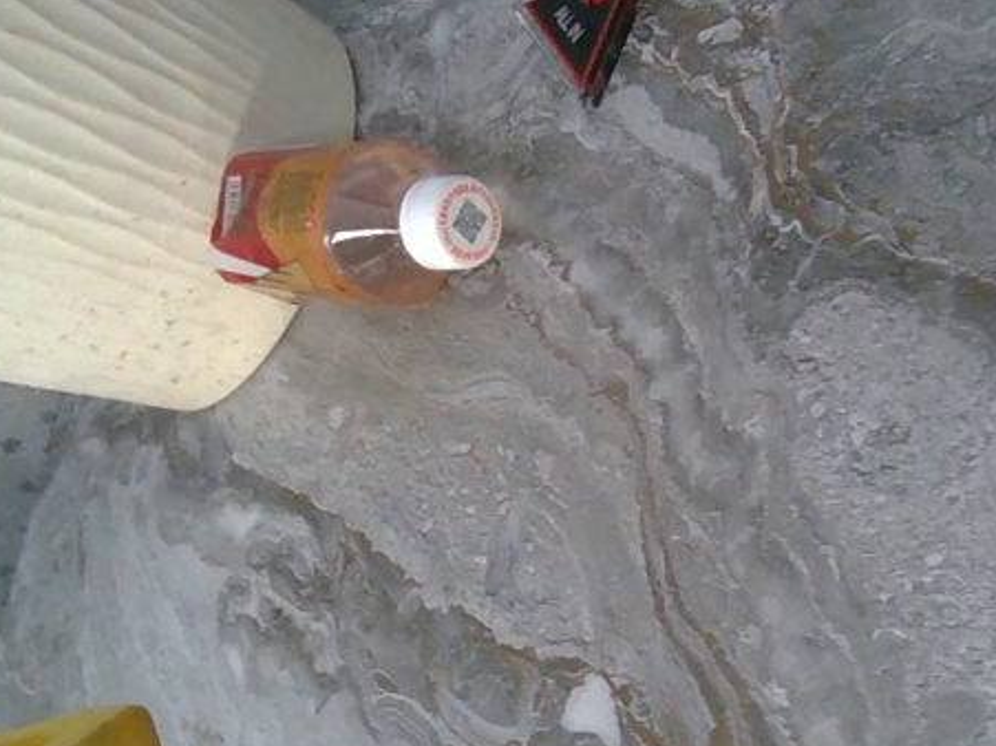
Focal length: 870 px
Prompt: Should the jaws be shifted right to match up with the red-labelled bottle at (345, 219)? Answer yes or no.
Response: no

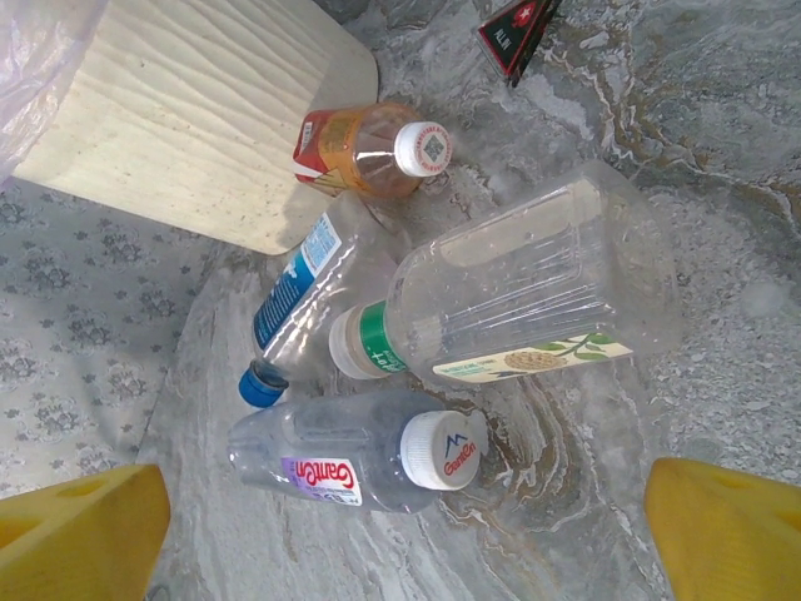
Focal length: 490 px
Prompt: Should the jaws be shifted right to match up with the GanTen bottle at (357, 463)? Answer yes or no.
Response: no

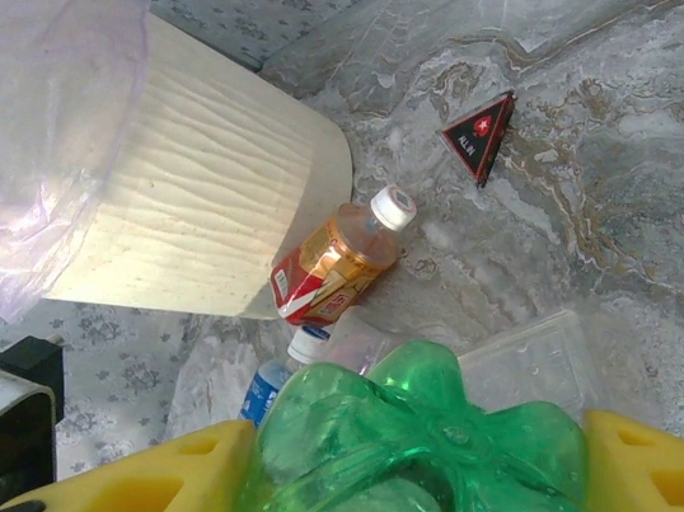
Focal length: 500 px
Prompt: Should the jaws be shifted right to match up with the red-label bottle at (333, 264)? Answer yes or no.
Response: no

